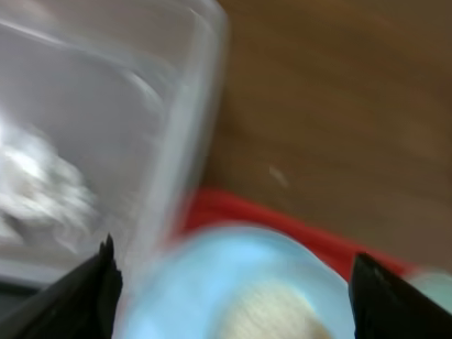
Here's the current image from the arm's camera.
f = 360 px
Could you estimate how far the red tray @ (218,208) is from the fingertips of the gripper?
The gap is 0.184 meters.
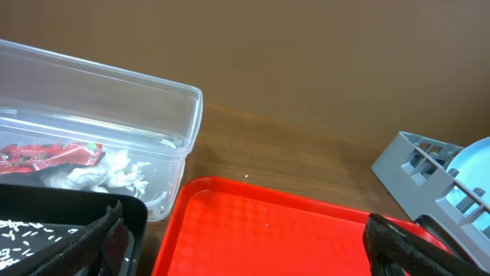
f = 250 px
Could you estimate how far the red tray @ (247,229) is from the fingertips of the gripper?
The gap is 0.231 meters.
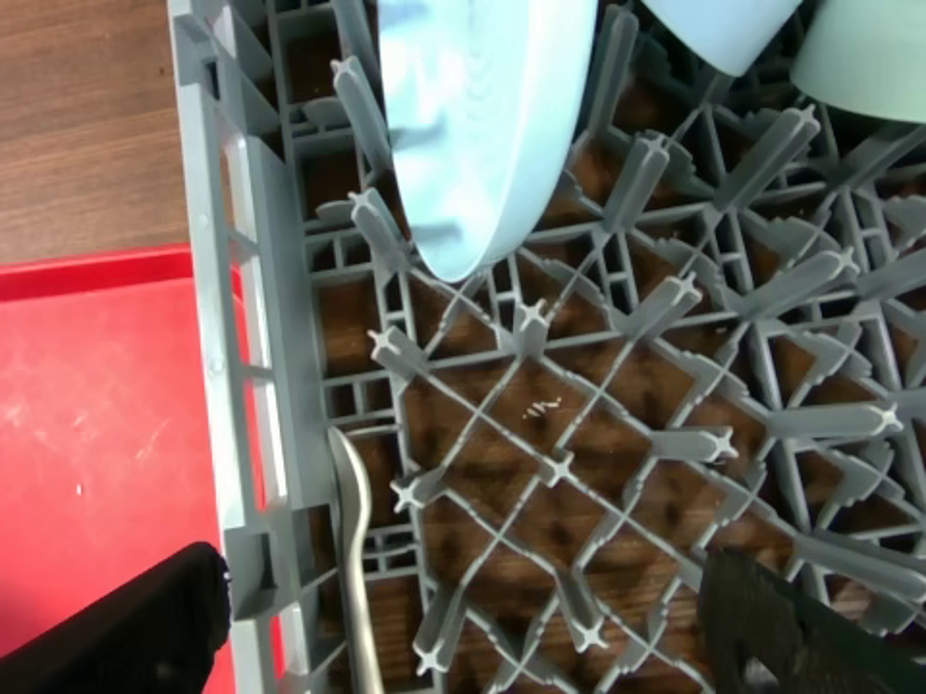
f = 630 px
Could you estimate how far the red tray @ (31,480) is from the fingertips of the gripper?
The gap is 0.311 meters.
